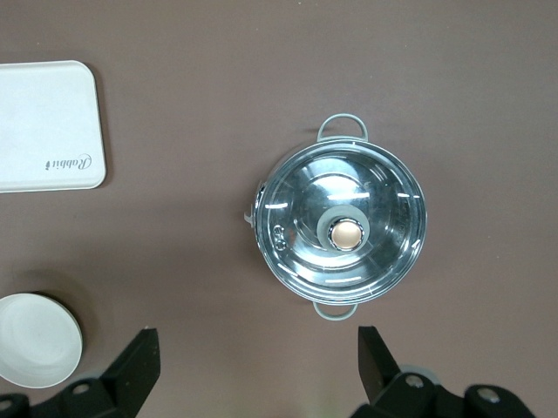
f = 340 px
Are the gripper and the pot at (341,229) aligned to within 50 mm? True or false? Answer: false
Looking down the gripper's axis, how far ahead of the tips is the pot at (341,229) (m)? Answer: 0.265 m
